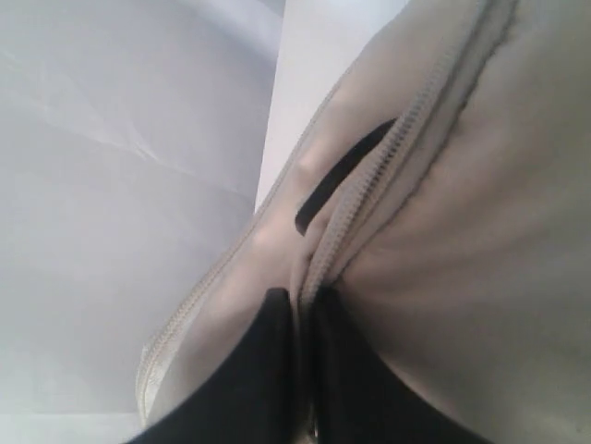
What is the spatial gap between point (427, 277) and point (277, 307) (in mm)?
43

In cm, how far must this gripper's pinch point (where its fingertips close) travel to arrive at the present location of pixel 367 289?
2.0

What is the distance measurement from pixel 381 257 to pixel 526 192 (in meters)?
0.040

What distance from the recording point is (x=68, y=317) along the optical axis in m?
0.377

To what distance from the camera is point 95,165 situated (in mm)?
412

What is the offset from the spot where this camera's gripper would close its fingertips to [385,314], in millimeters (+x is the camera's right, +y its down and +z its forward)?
(23, -1, 3)

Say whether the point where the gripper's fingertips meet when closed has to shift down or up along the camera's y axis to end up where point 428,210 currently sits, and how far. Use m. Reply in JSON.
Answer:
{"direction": "up", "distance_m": 0.030}

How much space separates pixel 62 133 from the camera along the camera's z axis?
0.398 meters

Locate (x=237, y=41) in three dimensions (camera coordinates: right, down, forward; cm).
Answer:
(-6.6, -18.9, 53.9)

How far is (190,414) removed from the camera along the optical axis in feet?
0.216

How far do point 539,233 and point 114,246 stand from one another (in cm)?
37.4

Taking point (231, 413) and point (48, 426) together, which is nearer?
point (231, 413)

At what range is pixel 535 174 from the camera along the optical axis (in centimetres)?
11.6

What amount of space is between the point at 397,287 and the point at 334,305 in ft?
0.082

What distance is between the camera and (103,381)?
1.272 ft

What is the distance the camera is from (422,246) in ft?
0.400

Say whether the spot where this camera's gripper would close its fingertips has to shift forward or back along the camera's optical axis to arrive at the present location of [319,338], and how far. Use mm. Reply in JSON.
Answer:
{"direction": "back", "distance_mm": 27}

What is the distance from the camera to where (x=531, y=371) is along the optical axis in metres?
0.109

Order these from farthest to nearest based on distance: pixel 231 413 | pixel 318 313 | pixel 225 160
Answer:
pixel 225 160, pixel 318 313, pixel 231 413

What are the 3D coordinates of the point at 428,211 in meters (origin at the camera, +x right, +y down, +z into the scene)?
(0.036, 0.003, 0.122)

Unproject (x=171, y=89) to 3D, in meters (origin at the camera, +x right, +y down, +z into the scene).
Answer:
(-0.127, -0.116, 0.474)

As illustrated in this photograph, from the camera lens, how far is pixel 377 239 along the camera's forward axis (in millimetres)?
124

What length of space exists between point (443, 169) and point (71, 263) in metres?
0.353

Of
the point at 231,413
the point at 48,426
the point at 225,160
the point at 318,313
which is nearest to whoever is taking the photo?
the point at 231,413

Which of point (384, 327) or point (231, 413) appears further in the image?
point (384, 327)

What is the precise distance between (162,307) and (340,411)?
393mm
